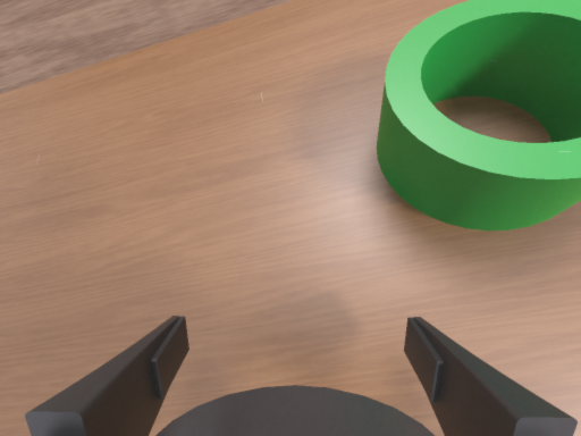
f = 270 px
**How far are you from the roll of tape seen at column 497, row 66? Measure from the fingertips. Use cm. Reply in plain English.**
Measured from the fingertips, the roll of tape seen at column 497, row 66 is 18 centimeters away.

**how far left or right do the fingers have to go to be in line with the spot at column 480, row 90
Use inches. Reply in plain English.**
Seen from the wrist camera, the spot at column 480, row 90 is offset from the fingertips by 4 inches right.

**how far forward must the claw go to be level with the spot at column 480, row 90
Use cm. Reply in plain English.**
Projected onto the approach axis, the distance from the fingertips to the spot at column 480, row 90 comes to 9 centimeters.

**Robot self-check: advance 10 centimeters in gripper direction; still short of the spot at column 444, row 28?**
no

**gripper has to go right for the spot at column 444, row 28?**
yes

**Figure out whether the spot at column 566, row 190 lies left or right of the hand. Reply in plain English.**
To reach the spot at column 566, row 190, the hand has to go right.

